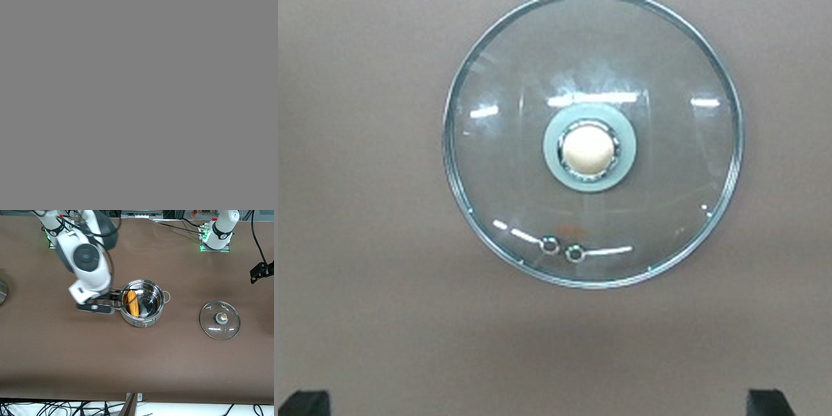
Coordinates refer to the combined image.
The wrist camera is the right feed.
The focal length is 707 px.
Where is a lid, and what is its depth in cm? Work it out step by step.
Pixel: (591, 139)
Opposite edges: (444, 138), (741, 138)
Apparent span = 741 − 444 = 297 px
True span ≈ 24.2 cm
Depth = focal length × true span / apparent span = 707 × 24.2 / 297 = 57.6 cm
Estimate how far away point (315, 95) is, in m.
0.58
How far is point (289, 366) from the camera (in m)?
0.60
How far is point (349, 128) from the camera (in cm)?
58.1
